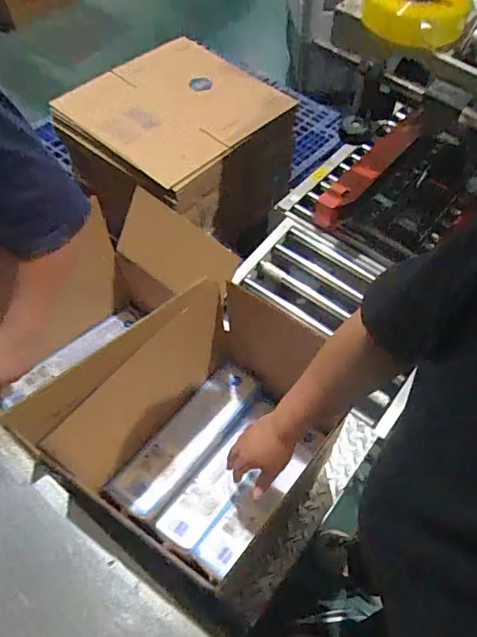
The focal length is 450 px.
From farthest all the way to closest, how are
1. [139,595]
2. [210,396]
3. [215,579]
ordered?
1. [210,396]
2. [215,579]
3. [139,595]

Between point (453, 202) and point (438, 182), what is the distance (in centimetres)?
8.2

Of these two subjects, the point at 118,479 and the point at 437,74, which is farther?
the point at 437,74

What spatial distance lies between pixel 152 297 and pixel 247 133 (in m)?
0.823

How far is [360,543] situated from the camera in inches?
47.24

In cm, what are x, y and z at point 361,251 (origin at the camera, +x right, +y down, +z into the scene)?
(36.6, -18.9, 132.9)

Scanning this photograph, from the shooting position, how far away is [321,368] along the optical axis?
0.522 meters

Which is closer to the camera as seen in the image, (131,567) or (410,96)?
(131,567)

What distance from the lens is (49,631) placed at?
0.542m

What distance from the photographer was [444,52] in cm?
103.0

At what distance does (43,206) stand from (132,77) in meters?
1.233

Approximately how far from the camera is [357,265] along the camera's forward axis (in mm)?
1316

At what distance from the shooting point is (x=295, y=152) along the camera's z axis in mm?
2078

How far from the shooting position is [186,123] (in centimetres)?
148.8

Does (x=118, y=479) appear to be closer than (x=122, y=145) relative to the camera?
Yes

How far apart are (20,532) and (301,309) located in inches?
32.98

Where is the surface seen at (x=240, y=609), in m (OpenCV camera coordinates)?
(0.004, 0.560, 0.805)

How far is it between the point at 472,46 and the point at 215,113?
0.747m

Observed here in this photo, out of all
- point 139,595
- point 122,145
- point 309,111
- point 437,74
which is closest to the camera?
point 139,595

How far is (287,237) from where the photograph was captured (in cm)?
135.3

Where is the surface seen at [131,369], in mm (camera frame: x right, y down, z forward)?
(-162, 84, 718)

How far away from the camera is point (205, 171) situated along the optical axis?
1.451m

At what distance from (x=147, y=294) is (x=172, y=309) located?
34.1cm
